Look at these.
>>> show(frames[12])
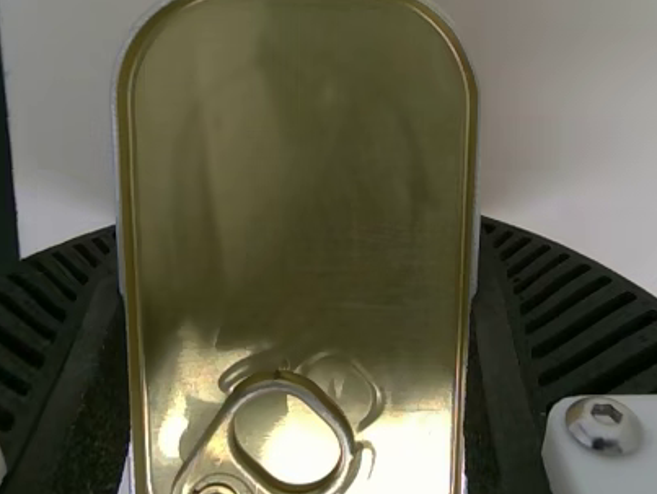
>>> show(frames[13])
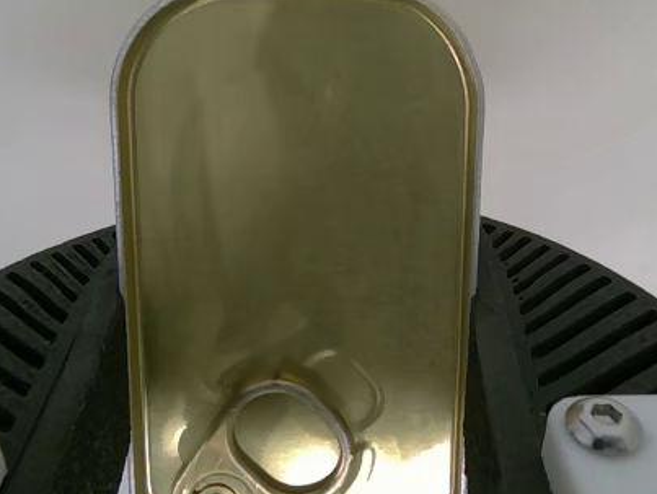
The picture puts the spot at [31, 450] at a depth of 7.2 cm.
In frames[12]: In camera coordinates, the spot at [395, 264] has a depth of 9.4 cm.
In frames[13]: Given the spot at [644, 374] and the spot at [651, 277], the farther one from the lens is the spot at [651, 277].
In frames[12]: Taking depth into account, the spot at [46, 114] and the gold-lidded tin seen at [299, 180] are 8.6 cm apart.
